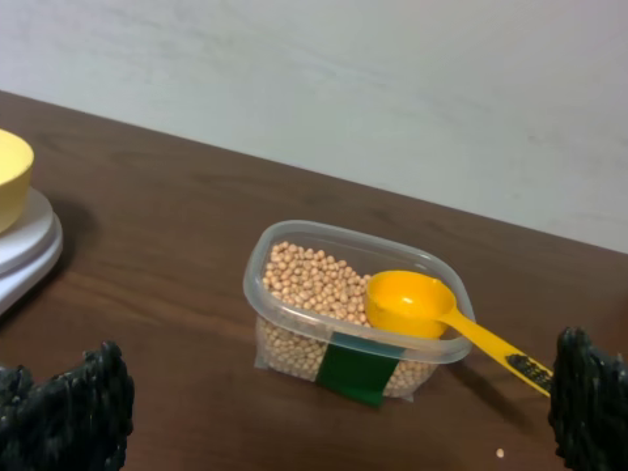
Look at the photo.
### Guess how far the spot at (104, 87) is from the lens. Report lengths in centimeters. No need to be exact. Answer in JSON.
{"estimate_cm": 58}

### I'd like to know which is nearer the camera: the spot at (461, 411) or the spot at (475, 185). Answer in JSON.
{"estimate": "spot at (461, 411)"}

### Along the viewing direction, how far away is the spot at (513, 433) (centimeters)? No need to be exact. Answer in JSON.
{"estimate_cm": 30}

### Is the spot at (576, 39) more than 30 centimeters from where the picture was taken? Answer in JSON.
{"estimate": true}

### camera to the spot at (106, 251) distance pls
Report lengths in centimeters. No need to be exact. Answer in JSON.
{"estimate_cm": 37}

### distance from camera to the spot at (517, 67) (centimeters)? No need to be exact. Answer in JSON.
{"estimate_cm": 53}

